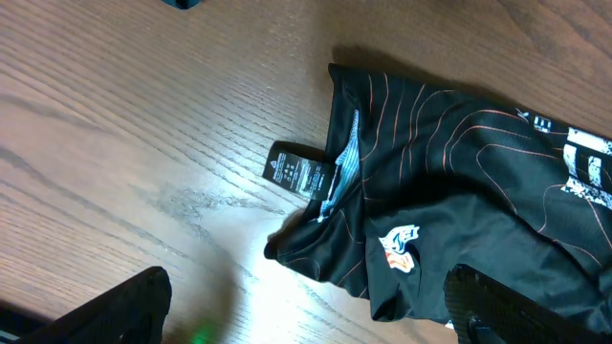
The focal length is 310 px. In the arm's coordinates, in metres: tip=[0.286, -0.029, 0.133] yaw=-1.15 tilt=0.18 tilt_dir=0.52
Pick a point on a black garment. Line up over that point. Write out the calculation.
Black garment: at (466, 170)
Where the gripper would land: (311, 168)
Gap right in the image: about 0.108 m
Gap up in the image: about 0.003 m
Image right, in the arm's axes = (cos(yaw), sin(yaw)) = (cos(-1.15), sin(-1.15)) = (0.408, -0.913)
Image up, in the arm's axes = (-sin(yaw), cos(yaw)) = (0.913, 0.408)
Move = gap right * image right + gap up * image up = 0.108 * (0.408, -0.913) + 0.003 * (0.913, 0.408) = (0.047, -0.097) m
Target = tip + move = (0.286, -0.029) + (0.047, -0.097) = (0.333, -0.126) m
Distance to move = sqrt(0.047^2 + (-0.097)^2) = 0.108 m
Lined up before the move (within 0.02 m)? 0.108 >= 0.02, so no
